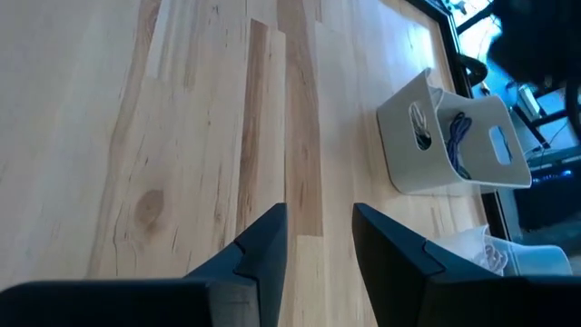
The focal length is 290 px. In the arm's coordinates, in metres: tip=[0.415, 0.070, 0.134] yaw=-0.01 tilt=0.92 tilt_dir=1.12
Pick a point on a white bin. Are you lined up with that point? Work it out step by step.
White bin: pixel (422, 173)
Spot straight below the gripper: (216, 259)
Gap right in the image: about 0.205 m
Gap up in the image: about 0.100 m
Image right, in the arm's axes = (cos(yaw), sin(yaw)) = (cos(-0.01), sin(-0.01)) = (1.000, -0.010)
Image up, in the arm's axes = (-sin(yaw), cos(yaw)) = (0.010, 1.000)
Move = gap right * image right + gap up * image up = 0.205 * (1.000, -0.010) + 0.100 * (0.010, 1.000) = (0.206, 0.098) m
New position = tip + move = (0.415, 0.070) + (0.206, 0.098) = (0.621, 0.168) m
Length of the move = sqrt(0.206^2 + 0.098^2) = 0.228 m
Lined up (within 0.02 m)? 0.228 >= 0.02, so no
